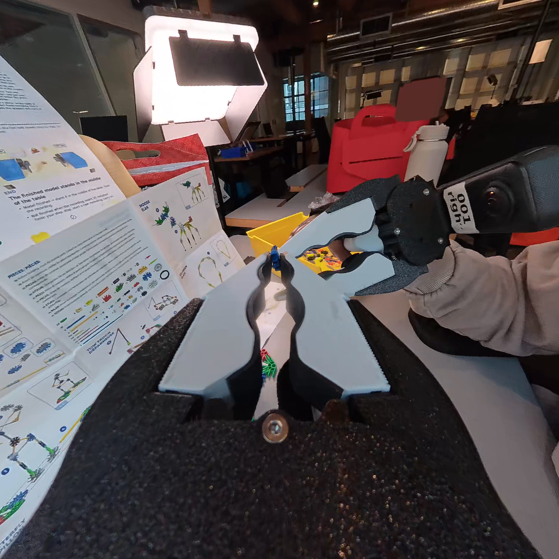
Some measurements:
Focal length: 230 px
How far off is the point at (52, 164) from whoever took this picture (centimeters)? Digits only.
33.6
So how far away from us is the point at (104, 86) in this picture (centimeters)? Digits only.
330.2
How far off is the point at (46, 32) from the point at (385, 125) (centimeters)? Digits only.
451.2
Estimate the camera's range to the point at (46, 32). Give it in centimeters. Digits only.
285.7
the depth at the point at (78, 177) (centimeters)? Digits only.
35.8
How far is the point at (385, 125) from where the picture was taken (centimeters)? Digits only.
86.7
Does the point at (164, 301) appear deeper in the image than the point at (119, 371)? Write 1 for yes and 0 for no.
1
